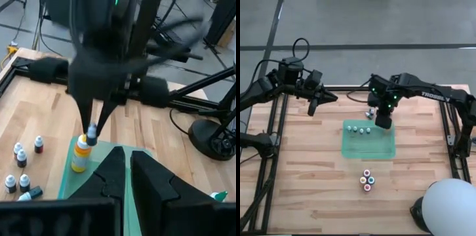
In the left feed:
> point (45, 126) vs the yellow-orange dropper bottle at (80, 157), which is further away
Point (45, 126).
> For this image, determine the depth of point (62, 118). In cm, please.
58.1 cm.
> Assess if point (204, 96) is at a larger distance from the camera than point (3, 133). Write 1 for yes and 0 for no.
1
> How much distance separates the camera from point (17, 99) (cm)?
58.9 cm.
> Point (61, 146) — depth (cm)?
51.3 cm.
> Camera-to-point (126, 135) range (cm)?
60.4 cm.
